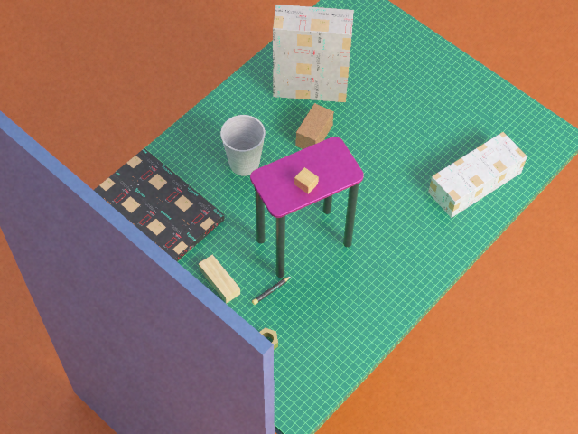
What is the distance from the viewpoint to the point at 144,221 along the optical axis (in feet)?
7.106

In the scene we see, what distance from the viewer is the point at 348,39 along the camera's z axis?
2.162m

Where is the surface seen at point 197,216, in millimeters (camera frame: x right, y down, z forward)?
(-183, -1, 2173)

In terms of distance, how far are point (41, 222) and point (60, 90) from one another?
62.12 inches

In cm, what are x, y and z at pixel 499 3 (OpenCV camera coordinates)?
(67.7, -68.5, 348.6)

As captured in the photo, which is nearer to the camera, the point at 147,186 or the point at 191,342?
the point at 191,342

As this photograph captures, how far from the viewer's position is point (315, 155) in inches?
77.90

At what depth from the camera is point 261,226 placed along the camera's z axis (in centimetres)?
210.8

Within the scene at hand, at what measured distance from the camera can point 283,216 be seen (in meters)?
1.921

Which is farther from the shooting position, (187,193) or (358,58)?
(358,58)

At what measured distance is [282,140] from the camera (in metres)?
2.293

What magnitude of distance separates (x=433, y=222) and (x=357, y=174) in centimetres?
30.3

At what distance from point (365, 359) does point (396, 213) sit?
326 millimetres

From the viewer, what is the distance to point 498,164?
2.192m

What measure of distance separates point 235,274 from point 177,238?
0.136 meters

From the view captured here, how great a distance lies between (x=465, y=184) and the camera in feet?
7.107

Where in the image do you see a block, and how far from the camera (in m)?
[219,278], 2.099 m
